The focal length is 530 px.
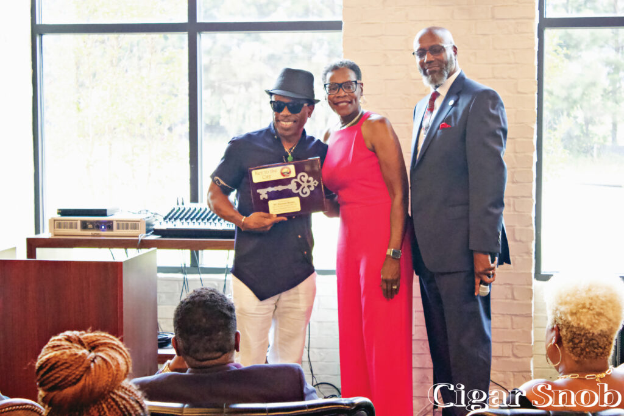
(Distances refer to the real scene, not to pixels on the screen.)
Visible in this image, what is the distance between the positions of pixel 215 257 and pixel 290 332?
56.9 inches

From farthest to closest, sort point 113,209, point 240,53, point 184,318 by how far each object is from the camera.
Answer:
point 240,53, point 113,209, point 184,318

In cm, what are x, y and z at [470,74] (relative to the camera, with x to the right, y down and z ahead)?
(89, -75, 298)

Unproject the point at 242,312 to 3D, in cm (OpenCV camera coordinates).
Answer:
(-31, 47, 238)

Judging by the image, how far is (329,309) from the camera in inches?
139

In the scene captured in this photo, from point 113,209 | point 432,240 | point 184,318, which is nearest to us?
point 184,318

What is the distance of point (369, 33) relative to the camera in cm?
303

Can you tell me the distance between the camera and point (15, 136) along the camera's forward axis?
363 cm

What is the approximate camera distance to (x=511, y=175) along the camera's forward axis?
298 cm

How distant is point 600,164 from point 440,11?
1447 millimetres

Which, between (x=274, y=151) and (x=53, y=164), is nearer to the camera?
(x=274, y=151)

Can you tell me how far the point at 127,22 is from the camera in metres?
3.69

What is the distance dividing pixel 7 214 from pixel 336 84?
250 centimetres

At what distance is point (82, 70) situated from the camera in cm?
374

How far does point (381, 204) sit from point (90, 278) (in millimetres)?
1304

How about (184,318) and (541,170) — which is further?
(541,170)

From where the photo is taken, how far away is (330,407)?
116 cm

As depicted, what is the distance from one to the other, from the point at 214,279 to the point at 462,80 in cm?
213

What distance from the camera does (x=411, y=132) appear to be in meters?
3.04

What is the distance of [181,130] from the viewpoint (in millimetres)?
3717

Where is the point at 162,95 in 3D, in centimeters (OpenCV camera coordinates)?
(-104, -78, 371)

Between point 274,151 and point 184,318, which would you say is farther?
point 274,151

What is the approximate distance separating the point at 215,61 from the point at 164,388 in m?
2.78
